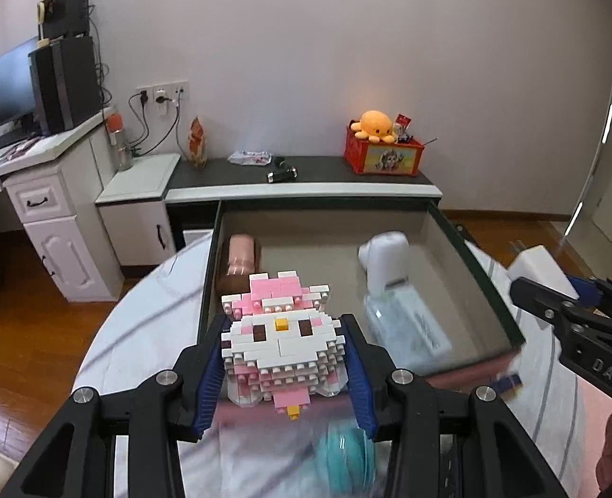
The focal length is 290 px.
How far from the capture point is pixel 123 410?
0.060m

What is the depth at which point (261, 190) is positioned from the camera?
42.65 inches

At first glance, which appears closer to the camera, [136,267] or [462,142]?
[136,267]

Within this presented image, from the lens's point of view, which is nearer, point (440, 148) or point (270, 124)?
point (270, 124)

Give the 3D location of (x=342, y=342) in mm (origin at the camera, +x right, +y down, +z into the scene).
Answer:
(13, 32, 98)

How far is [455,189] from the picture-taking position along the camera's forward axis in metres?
1.690

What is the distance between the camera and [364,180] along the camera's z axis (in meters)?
1.223

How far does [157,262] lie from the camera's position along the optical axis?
1174mm

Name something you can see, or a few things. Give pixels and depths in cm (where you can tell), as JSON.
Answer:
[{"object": "monitor", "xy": [5, 96]}, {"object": "open storage box", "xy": [491, 295], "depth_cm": 25.5}, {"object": "clear packet", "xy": [411, 328]}, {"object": "low cabinet", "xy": [302, 181], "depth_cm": 116.2}, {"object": "teal round case", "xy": [347, 460], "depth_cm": 14.8}]

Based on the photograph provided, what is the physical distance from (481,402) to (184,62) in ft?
4.489

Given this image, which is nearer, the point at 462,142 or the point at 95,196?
the point at 95,196

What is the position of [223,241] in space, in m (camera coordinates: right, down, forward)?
(-0.087, -0.007, 0.298)

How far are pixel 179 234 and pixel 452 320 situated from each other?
108.9cm

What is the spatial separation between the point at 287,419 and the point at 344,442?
6.2 centimetres

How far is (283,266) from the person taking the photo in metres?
0.332

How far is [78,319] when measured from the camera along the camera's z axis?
97.4 cm

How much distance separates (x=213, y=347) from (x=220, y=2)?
1.325 meters

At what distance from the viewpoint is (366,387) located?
0.249ft
